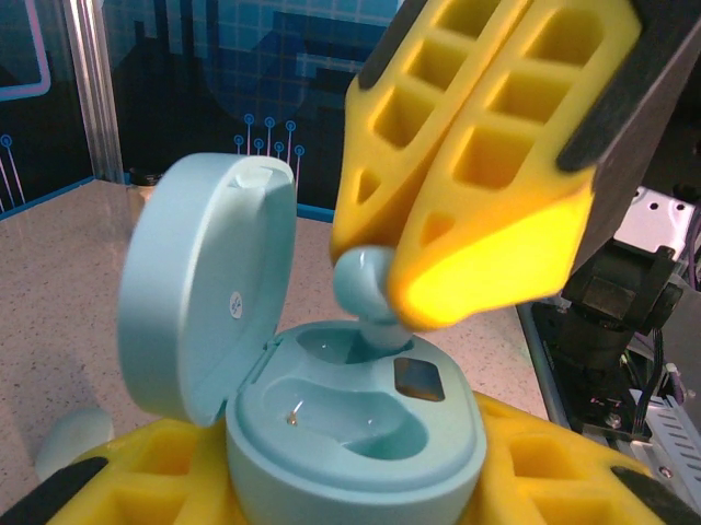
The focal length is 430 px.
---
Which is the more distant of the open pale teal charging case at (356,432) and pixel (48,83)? Pixel (48,83)
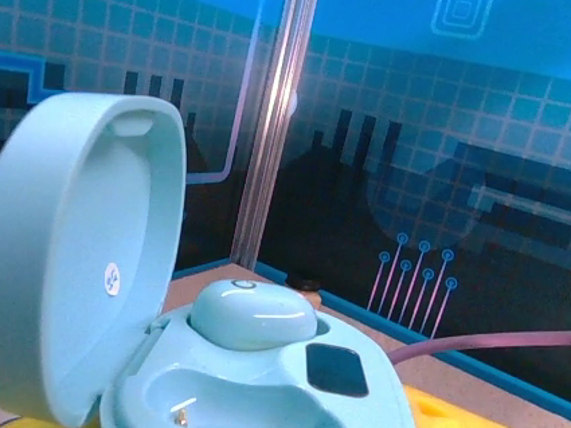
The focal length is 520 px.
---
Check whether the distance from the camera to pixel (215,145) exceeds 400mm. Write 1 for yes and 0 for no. 1
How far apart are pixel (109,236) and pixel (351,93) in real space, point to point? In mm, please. Roughly 814mm
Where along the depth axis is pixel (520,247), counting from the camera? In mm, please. Roughly 752mm
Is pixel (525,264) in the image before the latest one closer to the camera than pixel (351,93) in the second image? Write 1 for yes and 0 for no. 1
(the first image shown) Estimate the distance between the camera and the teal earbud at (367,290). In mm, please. Roughly 75mm
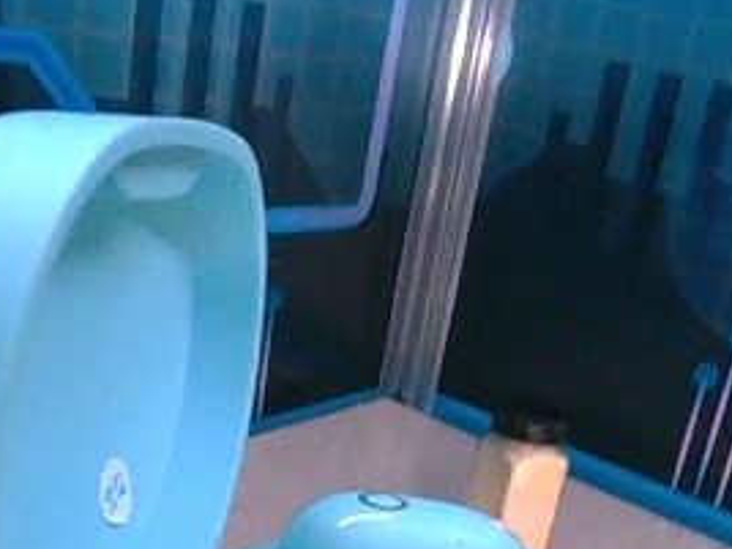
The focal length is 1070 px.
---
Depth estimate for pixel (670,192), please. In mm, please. Roughly 801mm
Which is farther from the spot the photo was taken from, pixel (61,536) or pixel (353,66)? Pixel (353,66)
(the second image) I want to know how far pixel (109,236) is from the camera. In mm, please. Roughly 78mm
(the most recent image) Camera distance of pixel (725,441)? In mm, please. Roughly 789mm
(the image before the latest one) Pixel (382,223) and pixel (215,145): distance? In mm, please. Roughly 296mm
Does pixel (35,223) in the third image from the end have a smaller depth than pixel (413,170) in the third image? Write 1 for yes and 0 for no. 1
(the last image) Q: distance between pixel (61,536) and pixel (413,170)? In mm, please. Roughly 833mm
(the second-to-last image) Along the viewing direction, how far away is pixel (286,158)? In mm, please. Roughly 929mm
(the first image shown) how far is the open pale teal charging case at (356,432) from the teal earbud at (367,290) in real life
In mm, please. Roughly 23mm
